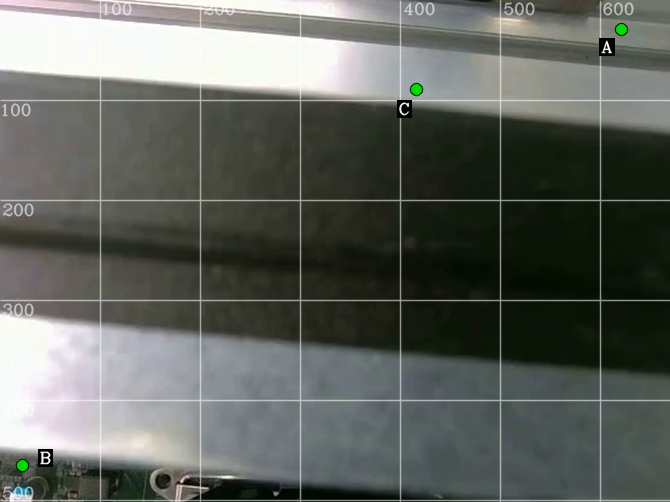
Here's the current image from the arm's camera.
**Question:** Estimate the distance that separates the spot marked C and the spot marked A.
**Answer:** 0.096 metres

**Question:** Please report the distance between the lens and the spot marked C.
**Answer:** 0.211 metres

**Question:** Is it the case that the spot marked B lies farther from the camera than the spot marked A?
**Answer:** No

